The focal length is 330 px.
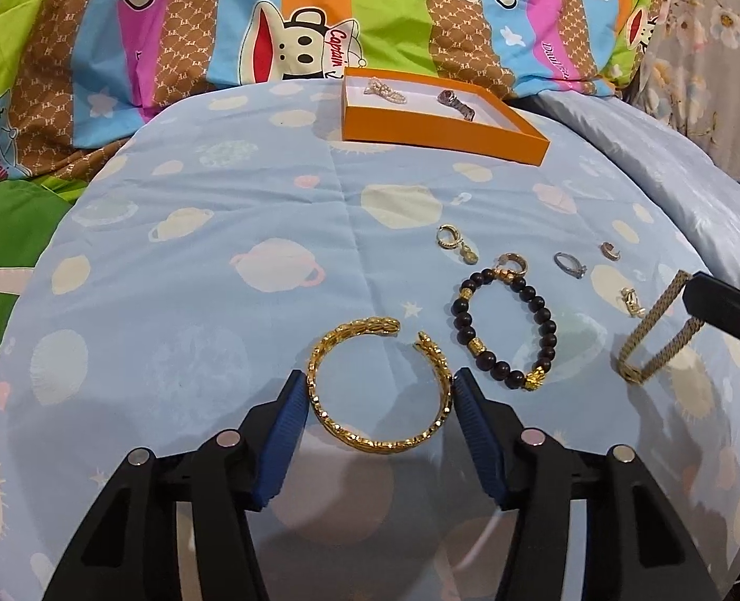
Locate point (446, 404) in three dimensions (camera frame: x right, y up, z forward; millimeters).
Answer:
(31, -42, 124)

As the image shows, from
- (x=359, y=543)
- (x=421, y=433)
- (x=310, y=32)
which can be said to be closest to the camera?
(x=359, y=543)

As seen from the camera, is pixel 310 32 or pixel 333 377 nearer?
pixel 333 377

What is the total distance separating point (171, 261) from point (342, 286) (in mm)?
101

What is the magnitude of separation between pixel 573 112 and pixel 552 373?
52.0cm

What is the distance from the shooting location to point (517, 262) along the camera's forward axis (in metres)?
0.186

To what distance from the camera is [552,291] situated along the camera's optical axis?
0.569ft

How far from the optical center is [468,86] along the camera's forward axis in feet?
1.272

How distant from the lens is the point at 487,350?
5.72 inches

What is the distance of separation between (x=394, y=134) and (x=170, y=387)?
254 mm

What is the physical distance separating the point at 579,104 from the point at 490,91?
0.180 m

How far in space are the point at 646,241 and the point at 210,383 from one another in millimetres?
369

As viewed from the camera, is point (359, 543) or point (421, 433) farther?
point (421, 433)

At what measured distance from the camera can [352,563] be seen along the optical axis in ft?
0.282

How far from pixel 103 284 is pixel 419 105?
1.279 ft

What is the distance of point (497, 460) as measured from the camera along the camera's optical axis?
7.0 cm

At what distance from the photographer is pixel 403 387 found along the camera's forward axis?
0.131 m

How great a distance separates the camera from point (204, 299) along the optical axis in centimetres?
14.7

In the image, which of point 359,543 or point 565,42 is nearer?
point 359,543

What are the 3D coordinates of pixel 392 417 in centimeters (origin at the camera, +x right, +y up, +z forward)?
(0.9, -4.6, 12.3)

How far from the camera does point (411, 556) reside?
89 millimetres

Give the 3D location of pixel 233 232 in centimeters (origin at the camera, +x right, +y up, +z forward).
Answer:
(-8.1, 4.0, 17.8)

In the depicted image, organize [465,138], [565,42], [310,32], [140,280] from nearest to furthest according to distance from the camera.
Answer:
[140,280]
[465,138]
[310,32]
[565,42]
